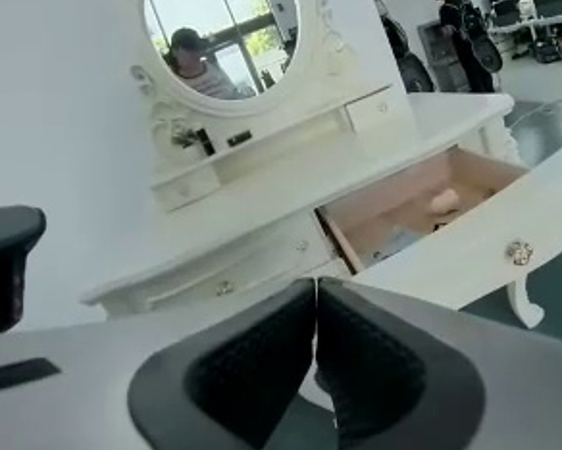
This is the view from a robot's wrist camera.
what is distance of the small knob @ (518, 252) to the camera
A rough figure will do. Write numbers in words. Write "missing" for anything that's not in the picture. twelve inches
Which one is more in the foreground, the surface at (376, 172) or the surface at (204, 45)? the surface at (376, 172)
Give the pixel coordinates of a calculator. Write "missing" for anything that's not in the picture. missing
distance from the surface at (410, 4) to the surface at (195, 74)? A rough figure will do. Write numbers in words. one hundred forty-nine inches
